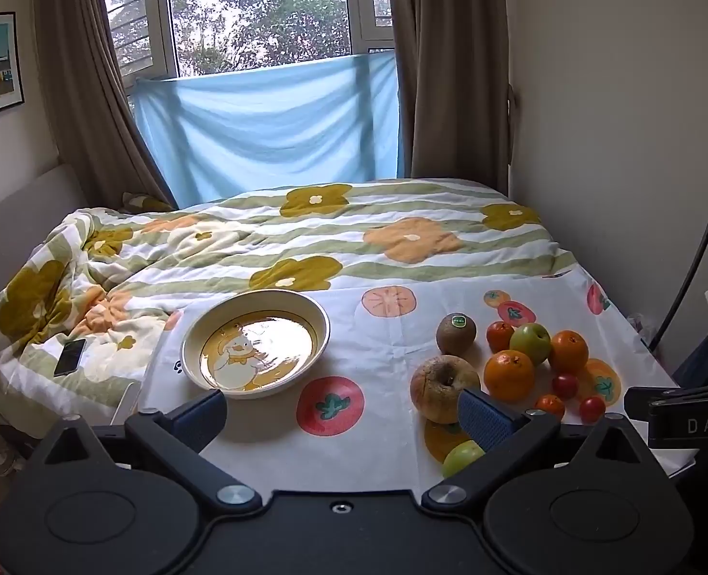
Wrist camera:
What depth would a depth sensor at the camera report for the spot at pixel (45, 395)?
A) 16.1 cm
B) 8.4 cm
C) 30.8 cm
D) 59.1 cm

D) 59.1 cm

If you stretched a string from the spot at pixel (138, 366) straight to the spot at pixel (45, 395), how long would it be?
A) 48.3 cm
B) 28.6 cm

B) 28.6 cm

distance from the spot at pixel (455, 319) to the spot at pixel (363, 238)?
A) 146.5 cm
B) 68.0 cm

B) 68.0 cm

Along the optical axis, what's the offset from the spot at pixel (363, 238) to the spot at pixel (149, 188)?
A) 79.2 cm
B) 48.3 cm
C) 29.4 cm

B) 48.3 cm

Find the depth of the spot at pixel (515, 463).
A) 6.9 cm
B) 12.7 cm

A) 6.9 cm

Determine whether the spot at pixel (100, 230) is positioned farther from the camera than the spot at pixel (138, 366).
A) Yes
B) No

A) Yes

